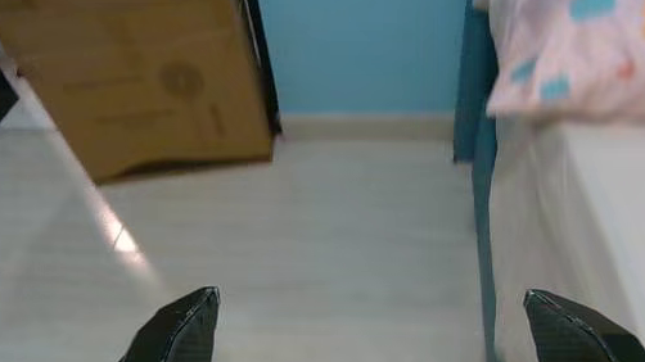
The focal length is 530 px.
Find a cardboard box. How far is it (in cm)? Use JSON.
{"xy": [131, 43], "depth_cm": 93.6}
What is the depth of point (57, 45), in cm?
92.5
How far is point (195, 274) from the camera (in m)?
0.989
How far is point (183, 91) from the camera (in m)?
1.030
